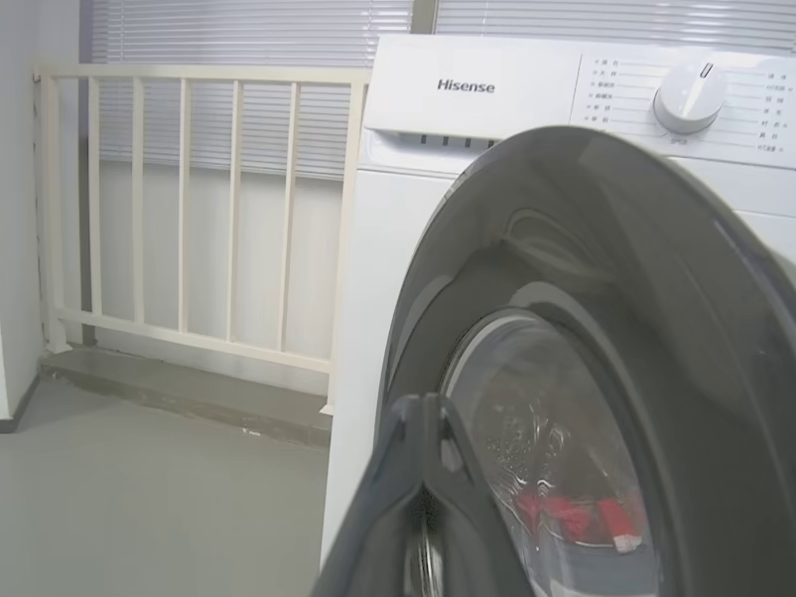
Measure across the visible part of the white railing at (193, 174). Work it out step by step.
Physical span ≈ 79.6 cm
Endpoints: (179, 344), (203, 67)
Span in the image = √((203 - 179)² + (344 - 67)²) = 278 px
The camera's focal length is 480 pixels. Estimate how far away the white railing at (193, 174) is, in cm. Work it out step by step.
Distance from the camera = focal length × physical span / span in the image = 480 × 79.6 / 278 = 137.4 cm
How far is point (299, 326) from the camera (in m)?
1.453
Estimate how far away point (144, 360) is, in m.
1.662
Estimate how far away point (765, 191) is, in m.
0.396
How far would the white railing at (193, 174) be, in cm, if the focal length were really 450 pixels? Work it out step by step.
Distance from the camera = focal length × physical span / span in the image = 450 × 79.6 / 278 = 128.8 cm
